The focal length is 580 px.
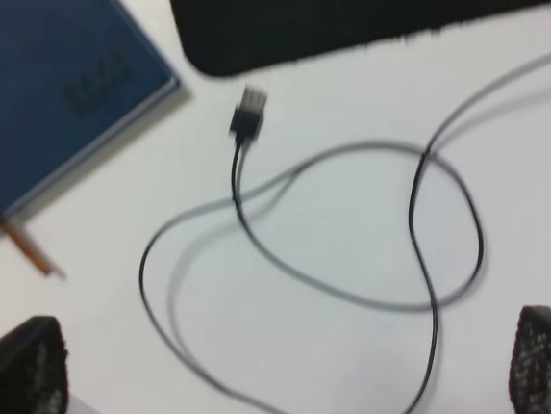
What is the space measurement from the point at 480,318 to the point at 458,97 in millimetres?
129

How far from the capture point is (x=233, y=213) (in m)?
0.352

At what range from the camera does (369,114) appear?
0.336 meters

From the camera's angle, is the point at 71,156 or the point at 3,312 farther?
the point at 3,312

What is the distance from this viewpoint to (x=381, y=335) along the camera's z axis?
0.354 m

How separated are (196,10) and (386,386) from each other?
246 millimetres

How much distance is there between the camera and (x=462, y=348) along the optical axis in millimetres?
351

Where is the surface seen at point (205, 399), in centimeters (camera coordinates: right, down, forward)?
(-4.4, 12.1, 37.0)

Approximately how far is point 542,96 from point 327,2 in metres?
0.129

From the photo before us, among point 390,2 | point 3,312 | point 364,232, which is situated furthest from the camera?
point 3,312

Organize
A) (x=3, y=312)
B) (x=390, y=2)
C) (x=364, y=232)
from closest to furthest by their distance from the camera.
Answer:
1. (x=390, y=2)
2. (x=364, y=232)
3. (x=3, y=312)

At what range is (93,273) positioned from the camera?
0.365 meters

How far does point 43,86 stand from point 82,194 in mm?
66

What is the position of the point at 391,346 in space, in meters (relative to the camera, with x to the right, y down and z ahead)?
(0.070, 0.083, 0.354)

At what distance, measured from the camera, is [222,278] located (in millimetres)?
358

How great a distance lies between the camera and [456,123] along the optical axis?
33.3 cm

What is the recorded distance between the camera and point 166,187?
35.2 cm

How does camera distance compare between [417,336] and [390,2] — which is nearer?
[390,2]

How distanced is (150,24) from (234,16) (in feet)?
0.161

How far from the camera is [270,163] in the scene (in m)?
0.345

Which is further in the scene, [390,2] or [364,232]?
[364,232]

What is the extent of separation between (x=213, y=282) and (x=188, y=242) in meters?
0.029

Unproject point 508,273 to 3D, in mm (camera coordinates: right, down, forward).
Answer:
(134, 39, 343)
